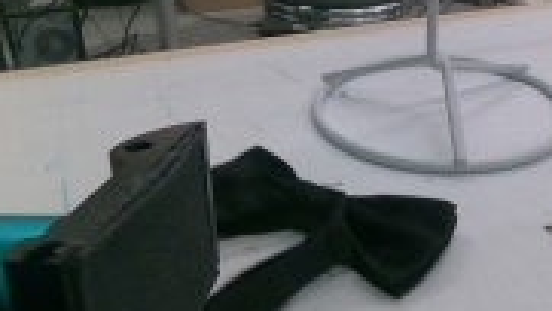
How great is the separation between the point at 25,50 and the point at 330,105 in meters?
1.408

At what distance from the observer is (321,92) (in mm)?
365

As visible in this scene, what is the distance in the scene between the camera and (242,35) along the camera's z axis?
2.447m

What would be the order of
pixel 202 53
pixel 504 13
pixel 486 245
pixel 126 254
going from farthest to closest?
pixel 504 13, pixel 202 53, pixel 486 245, pixel 126 254

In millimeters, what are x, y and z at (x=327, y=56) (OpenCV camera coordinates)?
(34, -63, 424)

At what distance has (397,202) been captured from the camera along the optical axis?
9.92 inches

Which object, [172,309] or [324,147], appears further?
[324,147]

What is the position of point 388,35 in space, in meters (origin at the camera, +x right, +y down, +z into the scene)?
(0.079, -0.085, 0.458)

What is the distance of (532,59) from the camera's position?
402mm

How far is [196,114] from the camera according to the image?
36.1cm

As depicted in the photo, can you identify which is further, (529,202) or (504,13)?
(504,13)

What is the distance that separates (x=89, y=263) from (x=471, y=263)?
0.187 m

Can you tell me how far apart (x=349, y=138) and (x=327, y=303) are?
0.367 ft

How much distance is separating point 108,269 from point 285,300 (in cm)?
15.4

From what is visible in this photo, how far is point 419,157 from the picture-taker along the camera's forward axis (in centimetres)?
30.4

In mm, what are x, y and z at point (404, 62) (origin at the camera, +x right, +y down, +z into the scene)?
(79, -57, 399)

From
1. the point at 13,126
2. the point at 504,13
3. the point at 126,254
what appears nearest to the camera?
the point at 126,254

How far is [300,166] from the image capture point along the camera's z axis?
30.4 centimetres

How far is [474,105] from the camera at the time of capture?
0.351 m

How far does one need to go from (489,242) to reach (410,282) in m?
0.041

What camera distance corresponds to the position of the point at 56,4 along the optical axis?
1636 millimetres

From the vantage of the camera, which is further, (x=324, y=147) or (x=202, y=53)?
(x=202, y=53)

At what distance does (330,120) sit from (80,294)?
0.281 metres
